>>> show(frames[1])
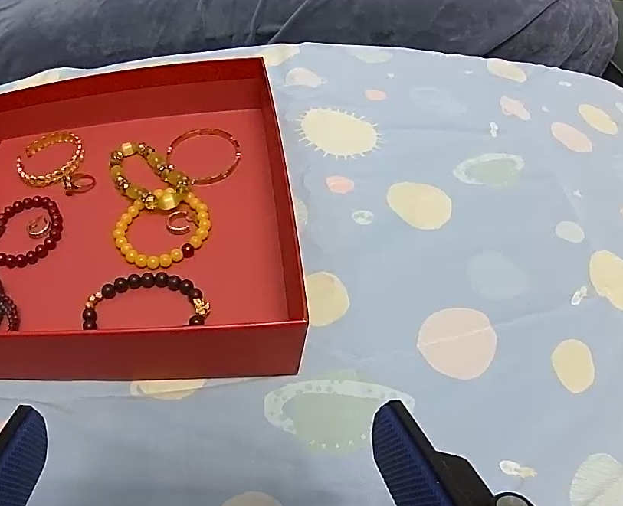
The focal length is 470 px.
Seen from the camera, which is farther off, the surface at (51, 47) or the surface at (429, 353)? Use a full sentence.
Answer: For the surface at (51, 47) versus the surface at (429, 353), the deeper object is the surface at (51, 47).
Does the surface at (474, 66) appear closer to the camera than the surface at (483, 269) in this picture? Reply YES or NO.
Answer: NO
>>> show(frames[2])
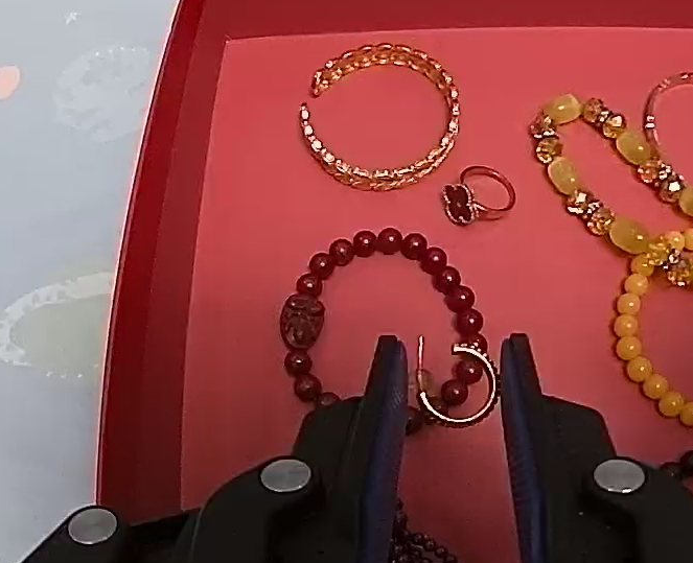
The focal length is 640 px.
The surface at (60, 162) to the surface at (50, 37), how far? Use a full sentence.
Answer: A string stretched from the surface at (60, 162) to the surface at (50, 37) would measure 0.076 metres.
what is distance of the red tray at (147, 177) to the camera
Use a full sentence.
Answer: The range from the camera to the red tray at (147, 177) is 0.171 metres.
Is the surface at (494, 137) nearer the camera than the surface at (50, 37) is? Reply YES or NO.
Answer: YES
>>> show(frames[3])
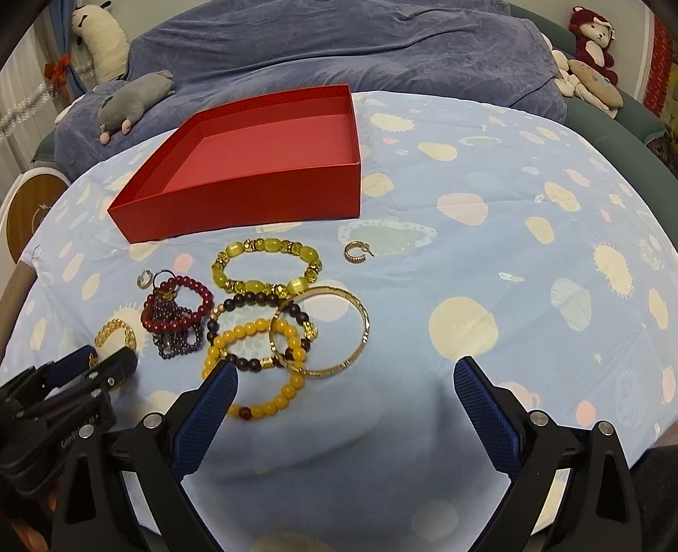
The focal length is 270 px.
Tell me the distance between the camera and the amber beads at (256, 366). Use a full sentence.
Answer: The camera is separated from the amber beads at (256, 366) by 0.146 metres.
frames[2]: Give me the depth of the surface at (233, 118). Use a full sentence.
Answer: Along the camera's viewing axis, the surface at (233, 118) is 0.229 metres out.
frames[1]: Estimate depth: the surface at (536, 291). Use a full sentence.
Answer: The camera sees the surface at (536, 291) at a depth of 0.280 metres.
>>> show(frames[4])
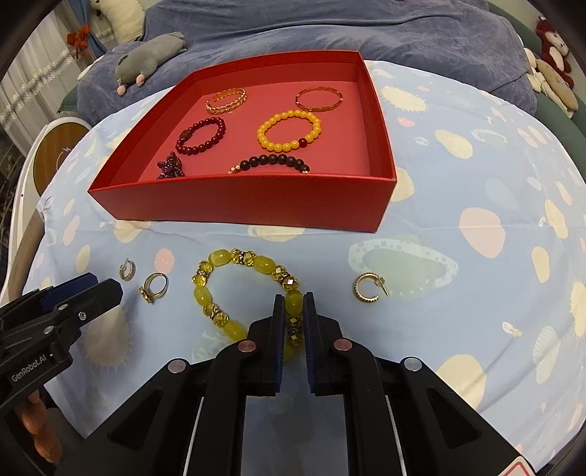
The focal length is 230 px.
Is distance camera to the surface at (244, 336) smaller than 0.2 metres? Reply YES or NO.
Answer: YES
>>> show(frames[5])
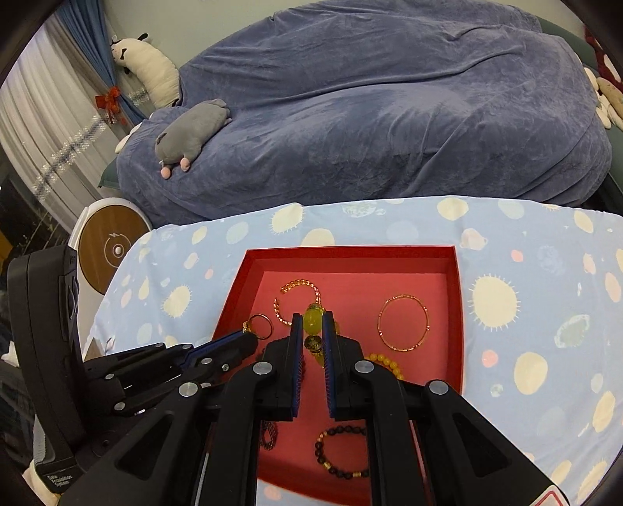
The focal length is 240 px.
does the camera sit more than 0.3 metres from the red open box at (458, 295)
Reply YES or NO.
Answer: NO
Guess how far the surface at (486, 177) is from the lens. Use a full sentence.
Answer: From where the picture was taken, the surface at (486, 177) is about 0.591 metres away.
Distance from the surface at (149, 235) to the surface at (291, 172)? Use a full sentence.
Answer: Going straight from the surface at (291, 172) to the surface at (149, 235) covers 0.479 metres.
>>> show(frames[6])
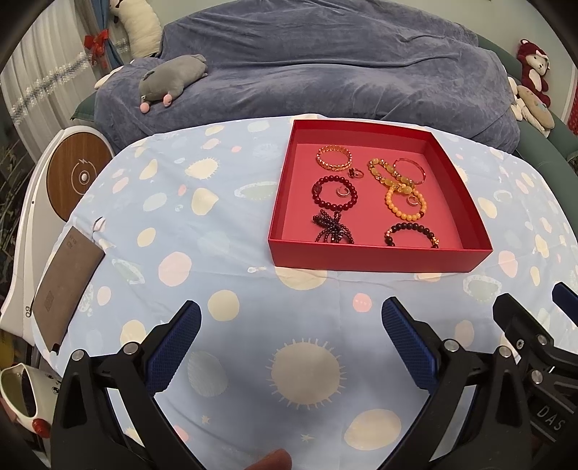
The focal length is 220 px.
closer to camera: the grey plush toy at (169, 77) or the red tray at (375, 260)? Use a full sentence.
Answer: In the depth comparison of the grey plush toy at (169, 77) and the red tray at (375, 260), the closer one is the red tray.
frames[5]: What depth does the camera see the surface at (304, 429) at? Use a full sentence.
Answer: The surface at (304, 429) appears at a camera distance of 0.197 metres.
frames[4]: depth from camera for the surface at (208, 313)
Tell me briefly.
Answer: The surface at (208, 313) is at a depth of 0.129 metres.
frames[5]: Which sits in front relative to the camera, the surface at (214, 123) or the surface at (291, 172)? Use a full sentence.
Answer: Looking at the surface at (214, 123) and the surface at (291, 172), the camera sits closer to the surface at (291, 172).
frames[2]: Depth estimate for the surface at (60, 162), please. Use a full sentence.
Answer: Relative to the camera, the surface at (60, 162) sits at a depth of 0.231 metres.
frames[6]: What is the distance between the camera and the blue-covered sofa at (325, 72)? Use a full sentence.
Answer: Seen from the camera, the blue-covered sofa at (325, 72) lies at a depth of 0.763 metres.
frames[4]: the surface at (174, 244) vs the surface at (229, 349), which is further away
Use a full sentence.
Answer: Between the surface at (174, 244) and the surface at (229, 349), the object deeper in the scene is the surface at (174, 244).
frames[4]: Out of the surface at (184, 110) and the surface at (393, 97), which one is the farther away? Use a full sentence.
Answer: From the camera's viewpoint, the farther of the surface at (184, 110) and the surface at (393, 97) is the surface at (184, 110).
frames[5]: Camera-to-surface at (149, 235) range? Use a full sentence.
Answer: From where the picture was taken, the surface at (149, 235) is about 0.537 metres away.
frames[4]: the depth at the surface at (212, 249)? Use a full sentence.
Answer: The surface at (212, 249) lies at roughly 0.149 metres from the camera.
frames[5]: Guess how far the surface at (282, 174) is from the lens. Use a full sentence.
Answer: The z-distance from the camera to the surface at (282, 174) is 0.764 metres.
